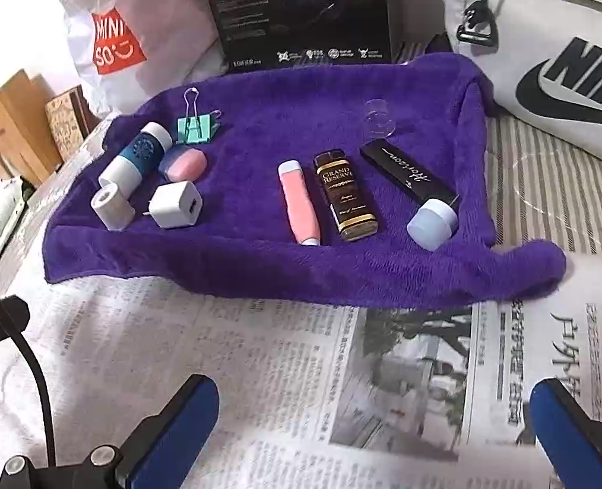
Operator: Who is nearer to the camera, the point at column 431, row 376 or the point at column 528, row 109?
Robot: The point at column 431, row 376
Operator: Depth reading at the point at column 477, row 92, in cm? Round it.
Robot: Approx. 24cm
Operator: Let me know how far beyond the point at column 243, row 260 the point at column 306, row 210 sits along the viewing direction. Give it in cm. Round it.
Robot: Approx. 3cm
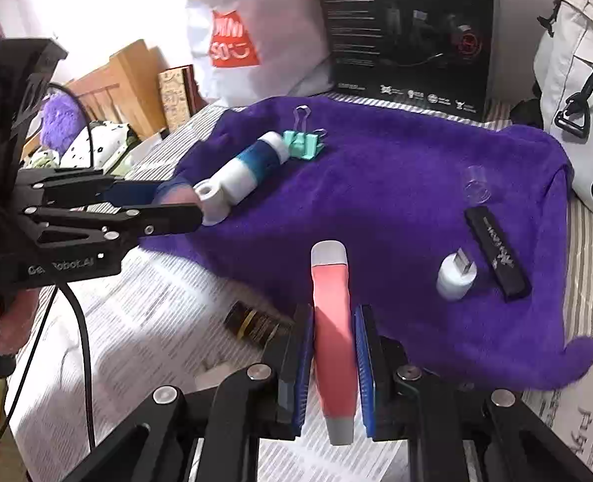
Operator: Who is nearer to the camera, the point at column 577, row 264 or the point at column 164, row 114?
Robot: The point at column 577, row 264
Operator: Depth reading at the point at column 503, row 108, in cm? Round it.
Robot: Approx. 31cm
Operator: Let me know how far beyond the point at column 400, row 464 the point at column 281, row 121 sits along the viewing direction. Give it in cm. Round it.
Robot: Approx. 22cm
